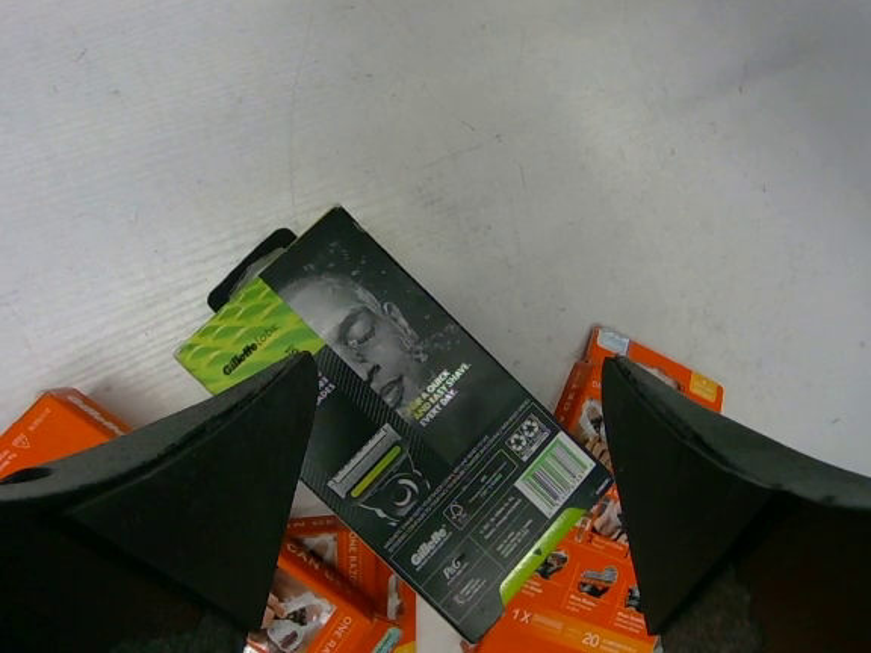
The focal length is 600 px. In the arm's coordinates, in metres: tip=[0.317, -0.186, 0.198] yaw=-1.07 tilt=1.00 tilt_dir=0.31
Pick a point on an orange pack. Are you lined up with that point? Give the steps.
Orange pack: pixel (65, 422)
Going straight down, the gripper lands at: (400, 357)
Offset right in the image ~ -0.137 m
Offset up in the image ~ -0.028 m
Image right, in the arm's axes = (cos(yaw), sin(yaw)) = (cos(-1.07), sin(-1.07)) = (0.480, -0.877)
Image up, in the arm's axes = (-sin(yaw), cos(yaw)) = (0.877, 0.480)
Move = offset right * image right + offset up * image up = -0.137 * (0.480, -0.877) + (-0.028) * (0.877, 0.480) = (-0.090, 0.107) m
Target = tip + move = (0.317, -0.186) + (-0.090, 0.107) = (0.227, -0.079) m
Length of the move = sqrt((-0.090)**2 + 0.107**2) = 0.140 m
Lined up (within 0.02 m)? 0.140 >= 0.02, so no
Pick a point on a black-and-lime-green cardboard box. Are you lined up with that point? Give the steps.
Black-and-lime-green cardboard box: pixel (434, 455)
Going straight down, the gripper lands at: (400, 357)
Offset right in the image ~ 0.015 m
Offset up in the image ~ -0.043 m
Image right, in the arm's axes = (cos(yaw), sin(yaw)) = (cos(-1.07), sin(-1.07)) = (0.480, -0.877)
Image up, in the arm's axes = (-sin(yaw), cos(yaw)) = (0.877, 0.480)
Move = offset right * image right + offset up * image up = 0.015 * (0.480, -0.877) + (-0.043) * (0.877, 0.480) = (-0.031, -0.034) m
Target = tip + move = (0.317, -0.186) + (-0.031, -0.034) = (0.286, -0.220) m
Length of the move = sqrt((-0.031)**2 + (-0.034)**2) = 0.046 m
Lined up (within 0.02 m)? 0.046 >= 0.02, so no
